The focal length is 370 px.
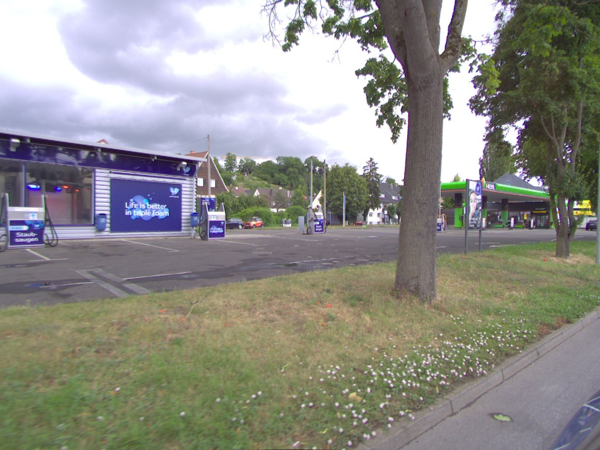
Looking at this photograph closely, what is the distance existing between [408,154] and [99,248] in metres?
12.2

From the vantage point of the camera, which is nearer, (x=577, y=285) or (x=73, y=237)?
(x=577, y=285)

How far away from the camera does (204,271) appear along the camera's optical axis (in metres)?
8.74

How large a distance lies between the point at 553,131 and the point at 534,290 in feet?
25.8

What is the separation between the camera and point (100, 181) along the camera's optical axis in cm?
1639

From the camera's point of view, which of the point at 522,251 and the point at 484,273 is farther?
the point at 522,251

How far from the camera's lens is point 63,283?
721 centimetres

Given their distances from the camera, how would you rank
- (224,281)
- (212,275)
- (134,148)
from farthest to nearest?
1. (134,148)
2. (212,275)
3. (224,281)

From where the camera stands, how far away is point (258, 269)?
908 cm

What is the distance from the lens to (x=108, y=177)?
1664cm

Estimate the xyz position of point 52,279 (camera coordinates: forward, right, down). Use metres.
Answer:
(7.62, -5.09, 1.08)

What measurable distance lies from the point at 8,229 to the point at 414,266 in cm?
1325

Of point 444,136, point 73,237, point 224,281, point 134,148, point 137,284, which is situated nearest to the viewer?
point 444,136

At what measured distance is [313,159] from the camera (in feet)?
81.4

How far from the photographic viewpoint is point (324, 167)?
48410mm

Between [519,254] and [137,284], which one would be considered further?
[519,254]

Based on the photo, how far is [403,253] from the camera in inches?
222

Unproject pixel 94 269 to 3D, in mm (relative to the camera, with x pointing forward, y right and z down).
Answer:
(9099, -5031, 1053)

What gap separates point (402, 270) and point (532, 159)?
17.2 meters

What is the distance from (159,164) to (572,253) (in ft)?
57.9

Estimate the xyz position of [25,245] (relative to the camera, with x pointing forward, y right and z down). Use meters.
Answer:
(12.68, -9.40, 0.68)

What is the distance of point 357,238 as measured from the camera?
66.6 feet

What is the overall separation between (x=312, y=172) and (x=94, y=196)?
43.4ft
